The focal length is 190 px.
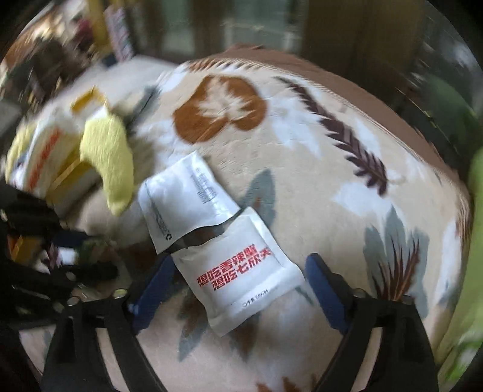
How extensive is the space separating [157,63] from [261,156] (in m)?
1.83

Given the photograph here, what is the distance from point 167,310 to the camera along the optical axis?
0.380 ft

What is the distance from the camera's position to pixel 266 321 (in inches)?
4.56

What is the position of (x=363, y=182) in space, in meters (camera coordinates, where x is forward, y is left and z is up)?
(0.167, -0.134, 0.024)

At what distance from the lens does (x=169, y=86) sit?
23.2cm

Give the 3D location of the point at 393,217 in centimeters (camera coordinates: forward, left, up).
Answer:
(15.0, -16.7, -1.5)

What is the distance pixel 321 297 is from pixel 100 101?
0.32 meters

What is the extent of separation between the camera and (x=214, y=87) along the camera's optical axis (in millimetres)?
211

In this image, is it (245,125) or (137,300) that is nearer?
(137,300)

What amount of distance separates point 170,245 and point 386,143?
0.29 meters

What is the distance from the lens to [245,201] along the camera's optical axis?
155 mm

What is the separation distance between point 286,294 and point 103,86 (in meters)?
2.04

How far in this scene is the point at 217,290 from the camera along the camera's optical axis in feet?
0.40

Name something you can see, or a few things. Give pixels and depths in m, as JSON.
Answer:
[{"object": "red-lettered packet", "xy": [241, 278], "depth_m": 0.124}]

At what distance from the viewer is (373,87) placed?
43.9 centimetres

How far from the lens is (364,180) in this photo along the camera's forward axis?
168 mm

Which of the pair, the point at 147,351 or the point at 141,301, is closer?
the point at 141,301

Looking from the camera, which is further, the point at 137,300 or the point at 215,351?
the point at 215,351
